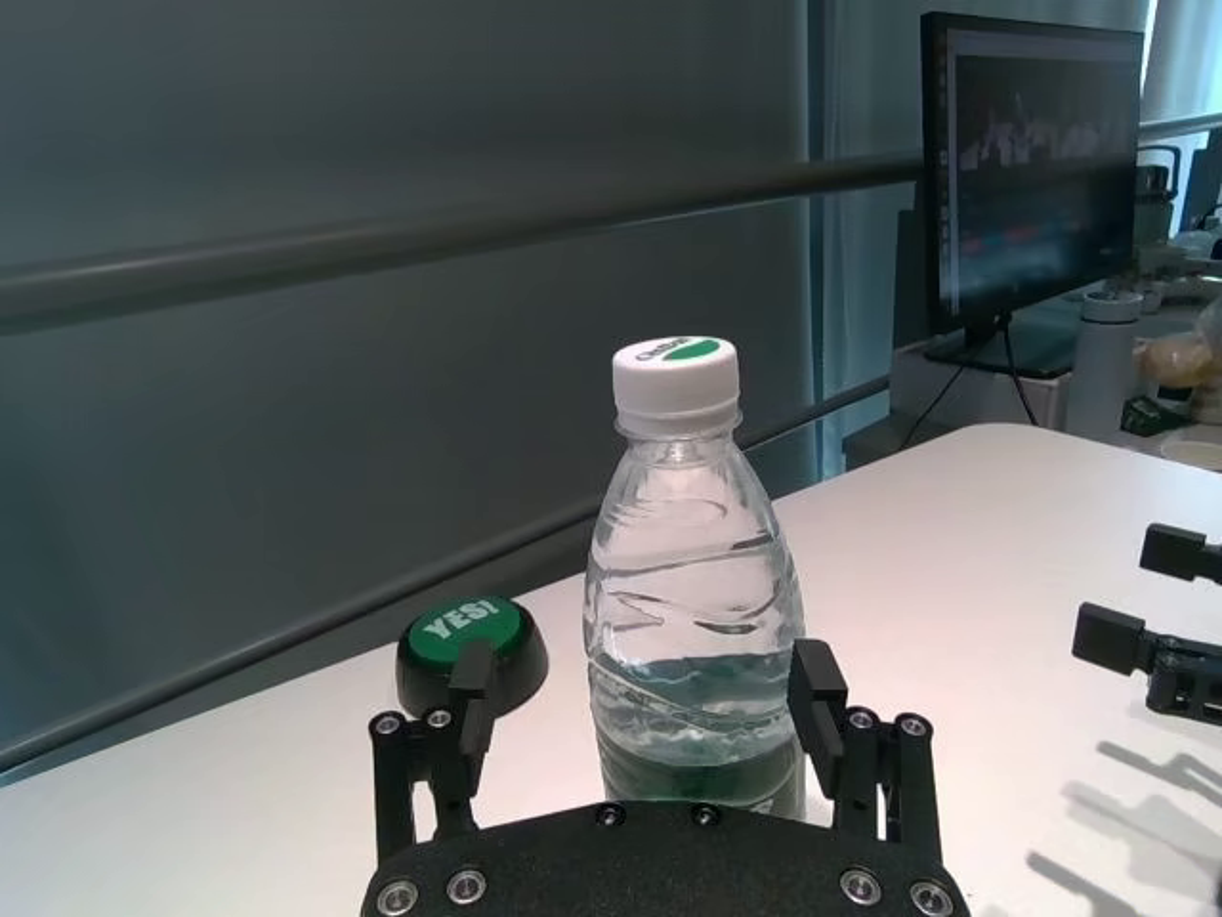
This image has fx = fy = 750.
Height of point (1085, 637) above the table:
0.115 m
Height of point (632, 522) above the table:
0.186 m
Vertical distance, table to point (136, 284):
0.226 m
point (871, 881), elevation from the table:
0.183 m
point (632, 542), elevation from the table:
0.181 m
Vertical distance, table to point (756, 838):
0.185 m
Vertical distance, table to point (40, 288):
0.233 m
